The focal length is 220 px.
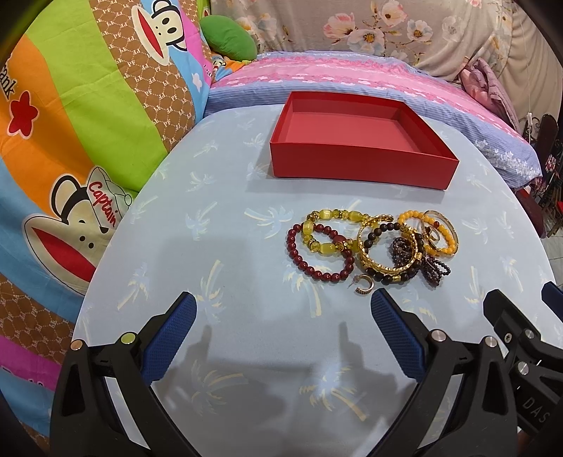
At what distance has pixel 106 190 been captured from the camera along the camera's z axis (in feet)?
0.867

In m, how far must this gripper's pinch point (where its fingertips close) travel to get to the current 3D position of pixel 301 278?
0.054

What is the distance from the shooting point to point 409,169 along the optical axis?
0.223 m

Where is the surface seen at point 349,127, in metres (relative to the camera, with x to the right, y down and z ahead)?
(0.126, -0.187, 0.354)

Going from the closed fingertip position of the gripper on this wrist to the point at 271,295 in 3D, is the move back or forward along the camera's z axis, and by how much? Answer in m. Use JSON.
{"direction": "forward", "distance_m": 0.042}

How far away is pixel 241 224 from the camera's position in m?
0.224

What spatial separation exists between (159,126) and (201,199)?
0.707 ft

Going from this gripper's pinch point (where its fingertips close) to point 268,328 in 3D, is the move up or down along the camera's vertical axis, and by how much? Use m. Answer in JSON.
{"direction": "down", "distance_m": 0.043}

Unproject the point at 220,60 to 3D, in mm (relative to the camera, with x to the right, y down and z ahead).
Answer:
(-247, -675, 649)

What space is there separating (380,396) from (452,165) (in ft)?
0.863

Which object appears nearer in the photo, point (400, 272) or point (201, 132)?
point (400, 272)

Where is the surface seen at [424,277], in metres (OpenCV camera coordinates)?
(0.134, 0.046, 0.167)

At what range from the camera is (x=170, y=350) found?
3.03 inches

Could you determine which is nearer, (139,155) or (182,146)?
(139,155)

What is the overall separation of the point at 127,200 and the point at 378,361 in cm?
41.0

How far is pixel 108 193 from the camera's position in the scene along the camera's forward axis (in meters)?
0.265

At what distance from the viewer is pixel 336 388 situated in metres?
0.119

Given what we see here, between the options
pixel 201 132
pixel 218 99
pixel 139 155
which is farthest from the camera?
pixel 218 99

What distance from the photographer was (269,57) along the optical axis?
863mm

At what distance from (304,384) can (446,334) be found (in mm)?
106

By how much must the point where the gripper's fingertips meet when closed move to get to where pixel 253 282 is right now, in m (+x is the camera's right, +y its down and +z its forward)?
(-0.024, 0.012, 0.051)

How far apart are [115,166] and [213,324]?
0.956 feet

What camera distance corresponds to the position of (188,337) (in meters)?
0.150

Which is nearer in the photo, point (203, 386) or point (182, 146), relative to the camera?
point (203, 386)

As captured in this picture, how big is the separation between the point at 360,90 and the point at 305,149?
39.0 cm

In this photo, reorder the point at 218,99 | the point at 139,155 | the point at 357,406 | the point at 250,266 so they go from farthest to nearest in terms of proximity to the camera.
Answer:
the point at 218,99, the point at 139,155, the point at 250,266, the point at 357,406

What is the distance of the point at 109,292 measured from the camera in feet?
0.576
